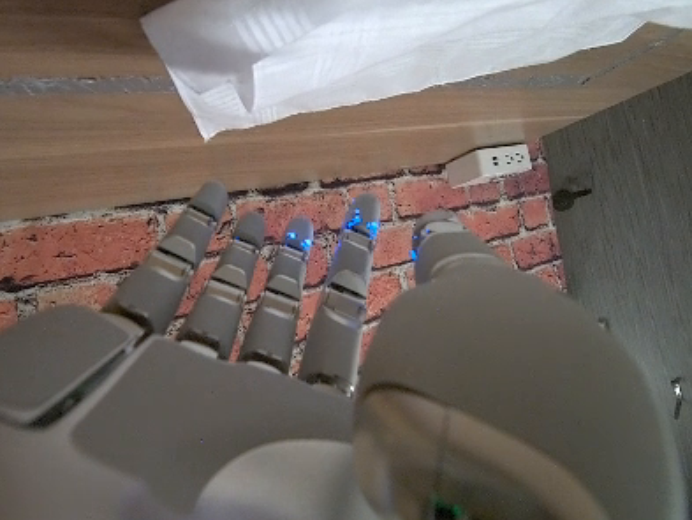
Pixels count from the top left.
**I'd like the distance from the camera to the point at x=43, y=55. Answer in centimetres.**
Looking through the camera, the point at x=43, y=55 is about 18.2 centimetres away.

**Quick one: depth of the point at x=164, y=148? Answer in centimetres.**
The point at x=164, y=148 appears at a camera distance of 33.3 centimetres.

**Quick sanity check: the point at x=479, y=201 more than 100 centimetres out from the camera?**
no

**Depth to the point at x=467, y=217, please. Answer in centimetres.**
In this image, the depth of the point at x=467, y=217 is roughly 80.8 centimetres.

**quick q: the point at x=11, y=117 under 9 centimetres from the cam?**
no

